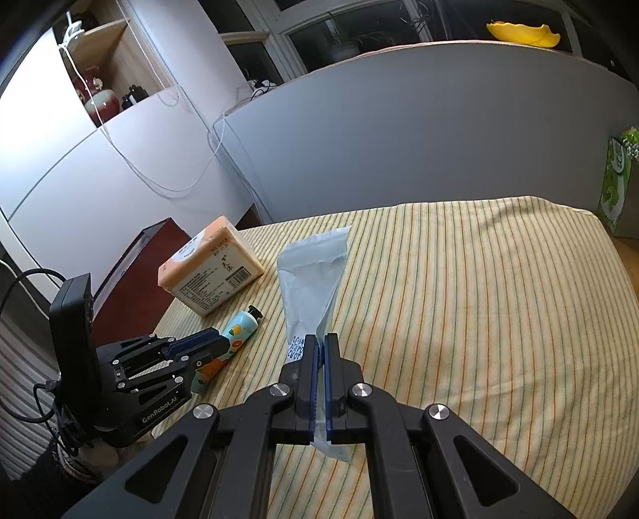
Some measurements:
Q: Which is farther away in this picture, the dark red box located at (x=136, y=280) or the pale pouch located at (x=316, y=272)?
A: The dark red box
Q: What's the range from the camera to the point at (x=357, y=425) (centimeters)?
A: 7 cm
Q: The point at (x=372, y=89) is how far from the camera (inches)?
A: 16 in
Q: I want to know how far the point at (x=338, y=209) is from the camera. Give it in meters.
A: 0.73 m
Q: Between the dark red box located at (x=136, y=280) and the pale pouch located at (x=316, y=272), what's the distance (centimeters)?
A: 34 cm
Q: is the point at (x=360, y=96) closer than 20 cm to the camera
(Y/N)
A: N
